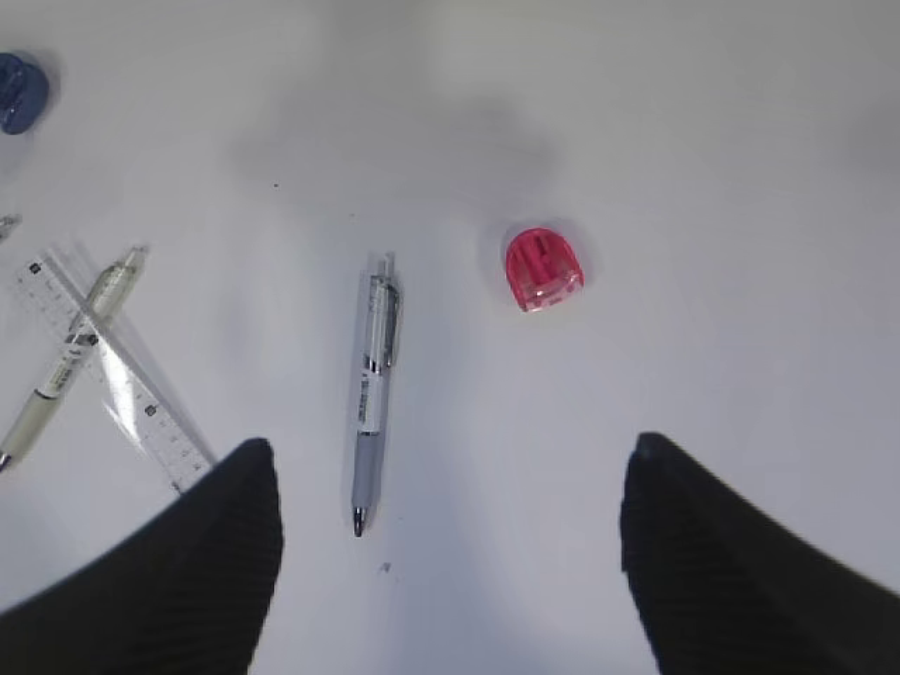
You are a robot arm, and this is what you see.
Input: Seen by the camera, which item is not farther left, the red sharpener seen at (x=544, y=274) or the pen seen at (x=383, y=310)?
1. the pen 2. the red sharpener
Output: 2
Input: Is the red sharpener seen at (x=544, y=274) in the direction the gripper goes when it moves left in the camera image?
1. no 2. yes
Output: 1
